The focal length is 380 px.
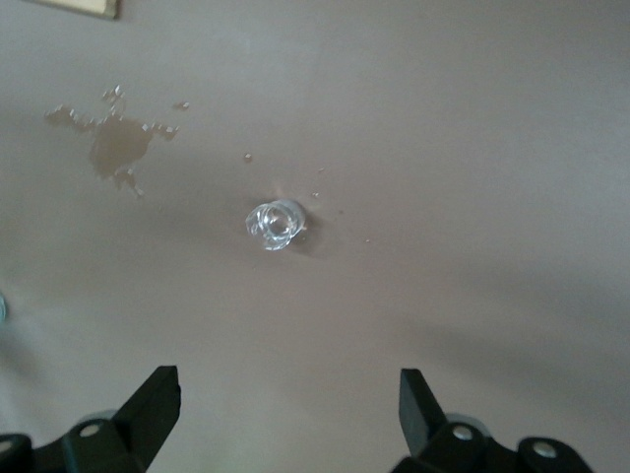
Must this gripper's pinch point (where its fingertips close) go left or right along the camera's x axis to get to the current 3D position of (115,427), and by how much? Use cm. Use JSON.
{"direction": "left", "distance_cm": 4.9}

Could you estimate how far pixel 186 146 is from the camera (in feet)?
1.496

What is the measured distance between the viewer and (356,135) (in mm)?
405

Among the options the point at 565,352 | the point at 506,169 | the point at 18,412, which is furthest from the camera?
the point at 18,412

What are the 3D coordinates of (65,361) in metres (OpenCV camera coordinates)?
(-0.392, 0.192, 0.588)

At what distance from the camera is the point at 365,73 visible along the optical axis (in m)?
0.389

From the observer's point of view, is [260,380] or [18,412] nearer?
[260,380]

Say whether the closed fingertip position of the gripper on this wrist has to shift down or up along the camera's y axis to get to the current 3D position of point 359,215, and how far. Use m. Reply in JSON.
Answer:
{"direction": "up", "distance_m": 0.085}

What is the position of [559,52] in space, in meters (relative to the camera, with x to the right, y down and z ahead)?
(0.221, -0.169, 0.345)

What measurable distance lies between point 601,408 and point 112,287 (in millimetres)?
617

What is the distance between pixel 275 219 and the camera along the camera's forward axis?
439 mm

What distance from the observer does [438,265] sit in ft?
1.358

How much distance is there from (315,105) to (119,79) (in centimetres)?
24.8

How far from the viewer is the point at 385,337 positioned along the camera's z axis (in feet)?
1.469

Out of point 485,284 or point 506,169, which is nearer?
point 506,169

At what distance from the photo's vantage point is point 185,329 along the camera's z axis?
0.517 m

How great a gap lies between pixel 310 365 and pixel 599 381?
1.047 feet

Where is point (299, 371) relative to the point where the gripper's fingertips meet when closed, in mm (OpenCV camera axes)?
(-12, 112, 324)

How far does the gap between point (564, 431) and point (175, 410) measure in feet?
1.485

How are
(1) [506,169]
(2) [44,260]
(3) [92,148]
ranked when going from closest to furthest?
1. (1) [506,169]
2. (3) [92,148]
3. (2) [44,260]

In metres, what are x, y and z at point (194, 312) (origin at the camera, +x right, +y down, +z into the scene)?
(-0.164, 0.100, 0.507)

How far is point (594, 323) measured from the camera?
0.388 meters

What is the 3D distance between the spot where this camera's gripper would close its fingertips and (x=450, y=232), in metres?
0.291

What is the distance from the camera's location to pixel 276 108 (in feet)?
1.376

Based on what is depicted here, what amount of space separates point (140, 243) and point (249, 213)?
6.55 inches

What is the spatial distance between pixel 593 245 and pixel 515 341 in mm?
126

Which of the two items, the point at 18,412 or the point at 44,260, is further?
the point at 18,412
